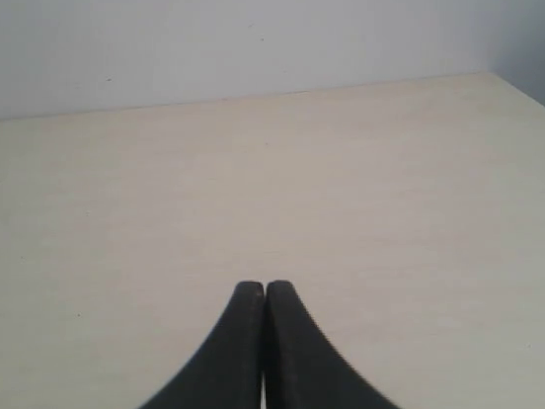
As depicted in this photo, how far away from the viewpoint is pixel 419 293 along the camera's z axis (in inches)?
15.17

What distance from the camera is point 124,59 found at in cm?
65.0

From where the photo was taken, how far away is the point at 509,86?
0.721 m

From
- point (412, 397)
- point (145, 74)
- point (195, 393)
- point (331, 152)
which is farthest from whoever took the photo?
point (145, 74)

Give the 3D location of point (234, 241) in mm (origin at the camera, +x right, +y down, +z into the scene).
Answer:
(-34, 33, 434)

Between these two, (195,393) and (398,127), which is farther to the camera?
(398,127)

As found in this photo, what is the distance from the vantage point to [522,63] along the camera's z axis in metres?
0.743

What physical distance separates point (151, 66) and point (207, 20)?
0.101m

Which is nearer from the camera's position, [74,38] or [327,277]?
[327,277]

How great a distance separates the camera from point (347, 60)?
27.41 inches

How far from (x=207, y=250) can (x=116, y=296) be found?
0.084 metres

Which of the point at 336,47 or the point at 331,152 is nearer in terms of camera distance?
the point at 331,152

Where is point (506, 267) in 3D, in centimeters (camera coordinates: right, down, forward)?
(19.2, 5.1, 41.1)

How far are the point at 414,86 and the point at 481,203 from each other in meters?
0.293

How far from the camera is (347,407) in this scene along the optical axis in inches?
2.74

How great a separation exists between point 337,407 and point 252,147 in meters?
0.512

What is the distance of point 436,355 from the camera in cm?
34.0

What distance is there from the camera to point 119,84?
0.670 metres

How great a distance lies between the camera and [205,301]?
0.377m

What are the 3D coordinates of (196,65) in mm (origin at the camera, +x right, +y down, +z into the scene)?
(-105, -193, 669)

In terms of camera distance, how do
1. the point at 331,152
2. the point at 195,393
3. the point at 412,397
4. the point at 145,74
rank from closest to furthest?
the point at 195,393, the point at 412,397, the point at 331,152, the point at 145,74

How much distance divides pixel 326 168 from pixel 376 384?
0.264 metres

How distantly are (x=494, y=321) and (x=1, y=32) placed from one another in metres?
0.637
